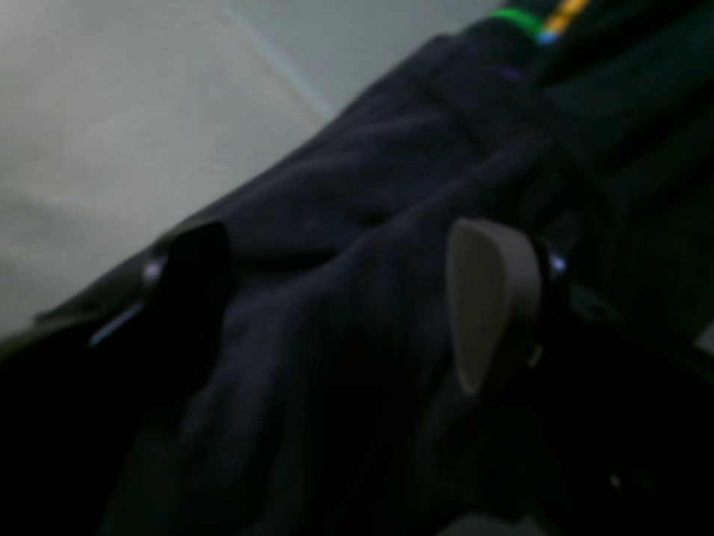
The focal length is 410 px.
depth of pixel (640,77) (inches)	6.6
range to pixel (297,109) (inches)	7.6
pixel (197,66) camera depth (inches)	7.9
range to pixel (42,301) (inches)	7.3
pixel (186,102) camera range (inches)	7.8
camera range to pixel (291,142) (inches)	7.5
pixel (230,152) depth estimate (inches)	7.6
